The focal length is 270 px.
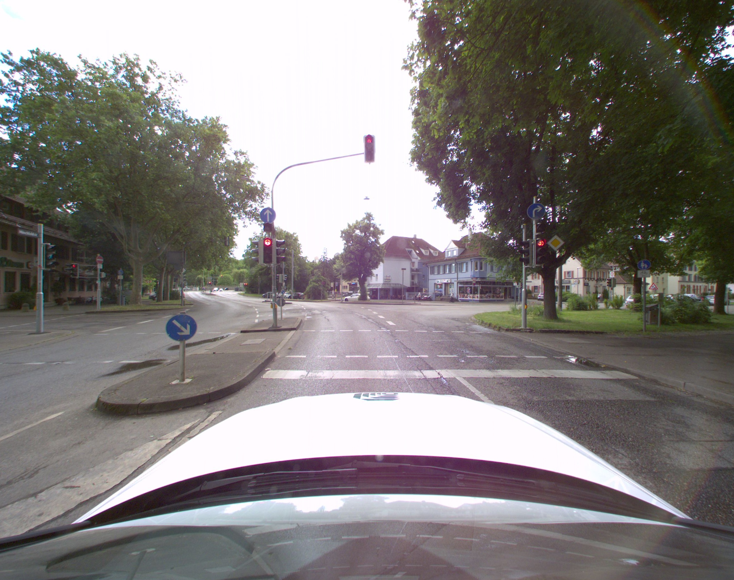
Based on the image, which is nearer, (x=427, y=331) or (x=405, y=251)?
(x=427, y=331)

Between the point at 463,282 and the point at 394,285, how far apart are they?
1574 cm

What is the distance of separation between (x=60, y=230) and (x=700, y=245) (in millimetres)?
51817

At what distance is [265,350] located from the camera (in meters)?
6.29

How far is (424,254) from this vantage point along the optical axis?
62.0 m

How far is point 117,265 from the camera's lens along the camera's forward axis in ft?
90.4

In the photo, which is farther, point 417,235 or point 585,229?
point 417,235

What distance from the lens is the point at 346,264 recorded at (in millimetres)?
35363

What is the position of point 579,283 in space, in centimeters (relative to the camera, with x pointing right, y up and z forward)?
(3532, 82, 4684)

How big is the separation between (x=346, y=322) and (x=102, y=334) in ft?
30.2

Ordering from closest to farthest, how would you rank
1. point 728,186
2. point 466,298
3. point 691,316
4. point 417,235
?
point 728,186 < point 691,316 < point 466,298 < point 417,235

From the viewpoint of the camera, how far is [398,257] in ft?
188

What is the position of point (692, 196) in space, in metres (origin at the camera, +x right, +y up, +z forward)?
(19.36, 5.46, 16.62)

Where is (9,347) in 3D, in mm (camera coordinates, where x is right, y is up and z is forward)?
(-10208, -1631, 7724)

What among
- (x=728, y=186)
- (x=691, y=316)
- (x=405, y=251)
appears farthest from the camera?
(x=405, y=251)

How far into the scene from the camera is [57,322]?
582 inches

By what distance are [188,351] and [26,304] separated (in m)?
26.4

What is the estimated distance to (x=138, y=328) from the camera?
12197 mm

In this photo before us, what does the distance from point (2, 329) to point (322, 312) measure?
1465 cm

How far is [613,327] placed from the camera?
11.6m

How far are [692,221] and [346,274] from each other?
31265mm

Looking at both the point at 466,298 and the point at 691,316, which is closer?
the point at 691,316

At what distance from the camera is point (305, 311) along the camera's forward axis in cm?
2007
